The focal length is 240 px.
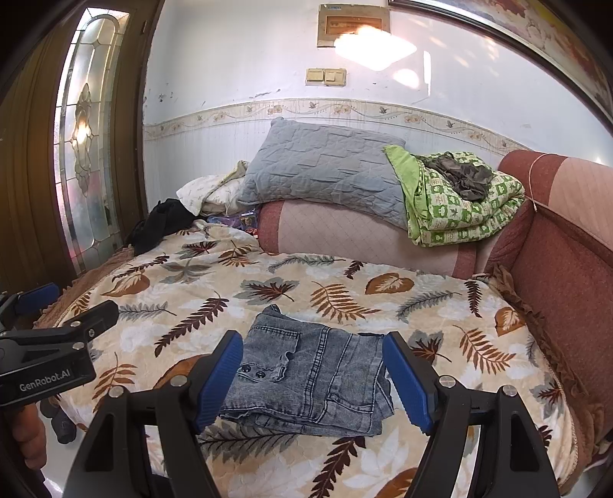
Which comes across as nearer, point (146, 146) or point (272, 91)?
point (272, 91)

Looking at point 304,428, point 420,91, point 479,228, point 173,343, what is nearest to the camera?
point 304,428

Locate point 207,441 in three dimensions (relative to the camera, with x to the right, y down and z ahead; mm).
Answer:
(-143, 238, 240)

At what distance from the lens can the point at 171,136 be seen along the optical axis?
1.01m

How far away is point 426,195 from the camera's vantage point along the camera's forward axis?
0.60m

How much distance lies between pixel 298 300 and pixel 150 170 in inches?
49.84

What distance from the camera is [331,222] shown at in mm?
767

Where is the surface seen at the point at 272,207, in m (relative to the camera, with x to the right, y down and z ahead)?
(-0.134, -0.227, 0.812)

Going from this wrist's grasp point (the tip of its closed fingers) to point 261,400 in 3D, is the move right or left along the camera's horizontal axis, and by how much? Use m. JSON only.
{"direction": "left", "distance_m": 0.061}

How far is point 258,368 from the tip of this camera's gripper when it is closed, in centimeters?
24.3

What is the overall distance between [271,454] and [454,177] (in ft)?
2.83

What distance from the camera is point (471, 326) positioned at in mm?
477

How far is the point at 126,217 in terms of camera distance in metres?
1.02

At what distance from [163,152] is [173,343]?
123.3 cm

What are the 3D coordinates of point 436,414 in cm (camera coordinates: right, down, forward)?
(4.7, 5.3, 6.5)

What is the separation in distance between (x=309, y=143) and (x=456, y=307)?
0.73 metres

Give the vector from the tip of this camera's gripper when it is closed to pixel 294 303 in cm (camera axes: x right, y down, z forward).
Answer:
(-3.8, 4.1, 42.5)

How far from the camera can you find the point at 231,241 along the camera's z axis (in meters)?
0.79

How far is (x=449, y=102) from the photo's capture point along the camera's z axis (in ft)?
2.26

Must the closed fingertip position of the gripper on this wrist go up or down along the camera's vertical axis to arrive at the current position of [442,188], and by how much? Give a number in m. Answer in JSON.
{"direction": "up", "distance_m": 0.282}

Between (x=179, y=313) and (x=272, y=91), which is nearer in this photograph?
(x=179, y=313)

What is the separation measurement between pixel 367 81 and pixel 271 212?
70.9cm

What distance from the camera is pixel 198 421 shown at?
6.5 centimetres

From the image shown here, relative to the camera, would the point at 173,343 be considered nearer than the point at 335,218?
Yes

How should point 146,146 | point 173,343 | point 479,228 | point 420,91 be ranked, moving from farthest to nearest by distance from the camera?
point 146,146, point 420,91, point 479,228, point 173,343

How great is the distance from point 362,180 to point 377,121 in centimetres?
37.9

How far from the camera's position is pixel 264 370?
332 mm
